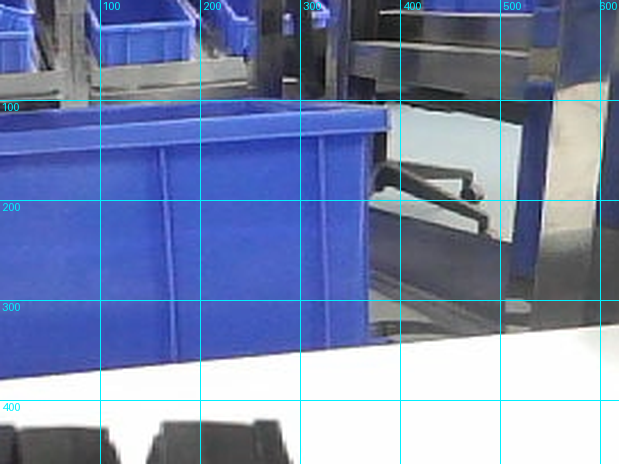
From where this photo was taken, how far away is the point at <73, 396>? 23.1 inches
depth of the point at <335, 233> 28.3 inches
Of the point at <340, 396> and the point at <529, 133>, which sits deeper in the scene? the point at <529, 133>
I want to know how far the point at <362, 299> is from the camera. 28.9 inches
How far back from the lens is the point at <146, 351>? 27.4 inches
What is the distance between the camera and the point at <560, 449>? 22.4 inches
